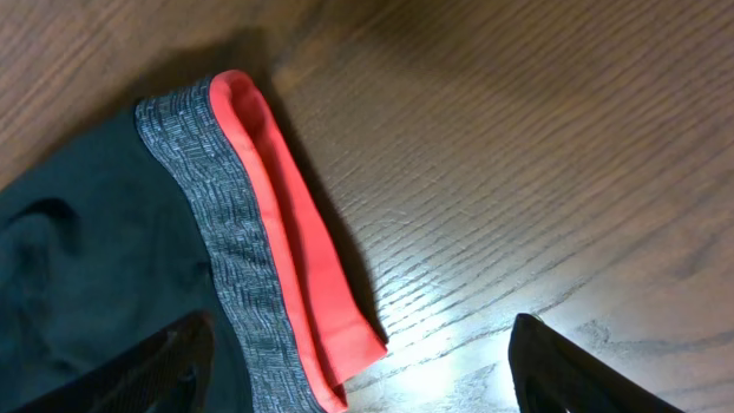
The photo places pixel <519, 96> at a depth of 0.17 m.
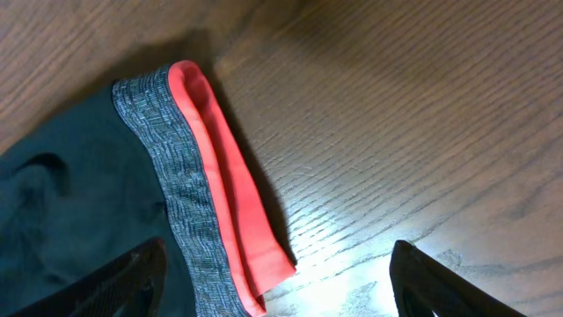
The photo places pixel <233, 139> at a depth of 0.19 m.
